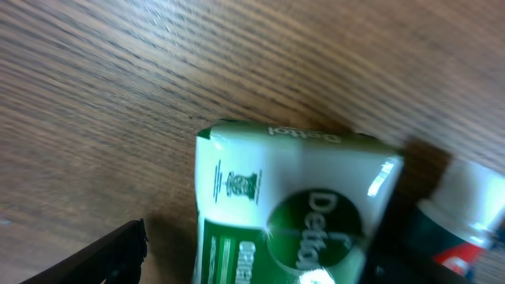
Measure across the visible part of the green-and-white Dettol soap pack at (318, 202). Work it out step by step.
Real size ≈ 5.4 cm
Opposite edges: (198, 201), (386, 204)
Size in pixels = √((386 - 198)² + (204 - 201)²) = 188 px
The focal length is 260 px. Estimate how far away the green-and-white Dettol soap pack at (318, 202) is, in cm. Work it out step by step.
Depth = focal length × real size / size in pixels = 260 × 5.4 / 188 = 7.5 cm
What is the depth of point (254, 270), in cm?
7.7
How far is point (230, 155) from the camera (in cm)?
6.9
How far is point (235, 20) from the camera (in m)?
0.085
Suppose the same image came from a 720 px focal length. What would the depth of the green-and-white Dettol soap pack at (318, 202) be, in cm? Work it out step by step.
Depth = focal length × real size / size in pixels = 720 × 5.4 / 188 = 20.7 cm
